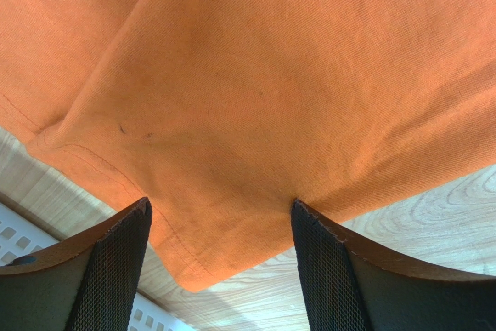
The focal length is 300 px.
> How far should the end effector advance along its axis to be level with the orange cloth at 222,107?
Ignoring sideways offset, the orange cloth at 222,107 is ahead of the fingertips along the tool axis by 18 millimetres.
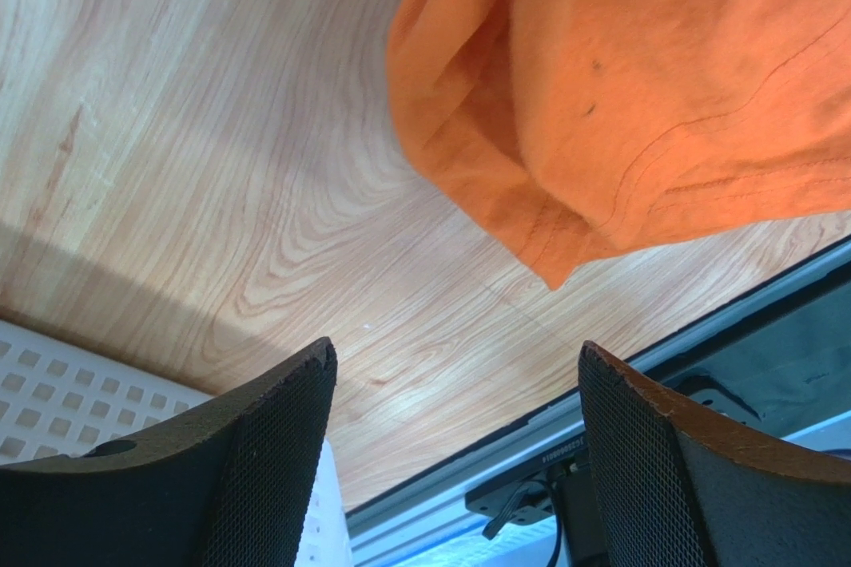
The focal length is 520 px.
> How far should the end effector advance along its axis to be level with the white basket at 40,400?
Ignoring sideways offset, the white basket at 40,400 is ahead of the fingertips along the tool axis by 12 millimetres.
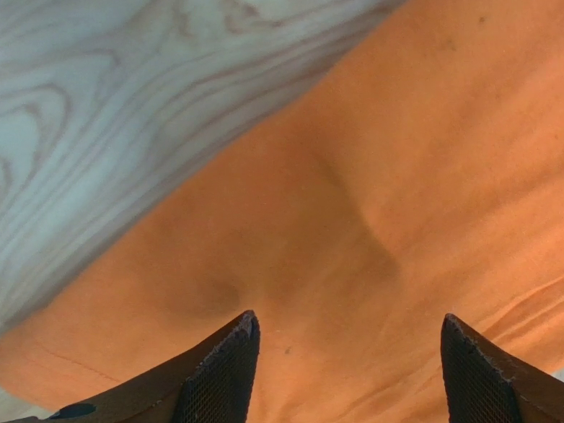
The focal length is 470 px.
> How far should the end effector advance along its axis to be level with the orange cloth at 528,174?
Ignoring sideways offset, the orange cloth at 528,174 is ahead of the fingertips along the tool axis by 39 millimetres.
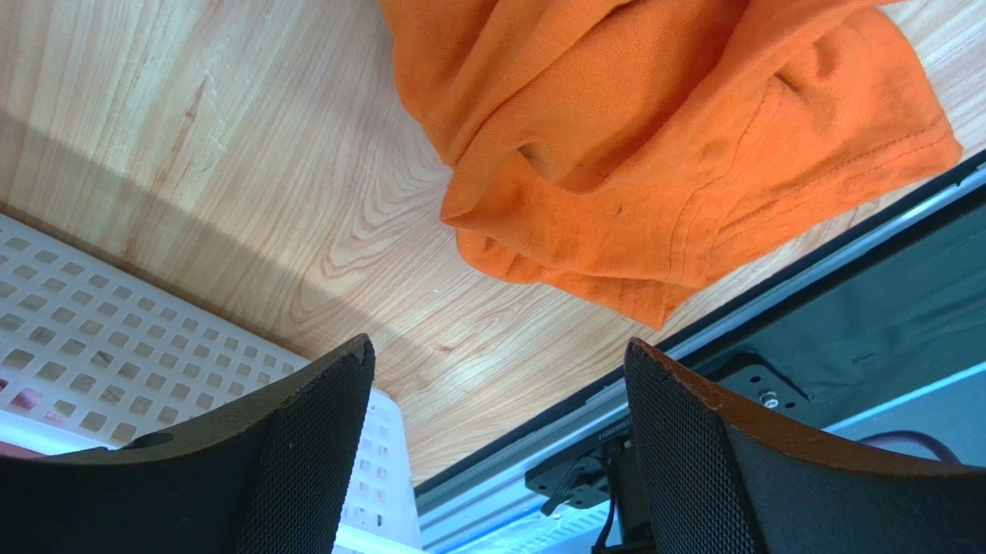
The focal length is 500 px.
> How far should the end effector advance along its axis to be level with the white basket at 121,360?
Ignoring sideways offset, the white basket at 121,360 is ahead of the fingertips along the tool axis by 25 millimetres.
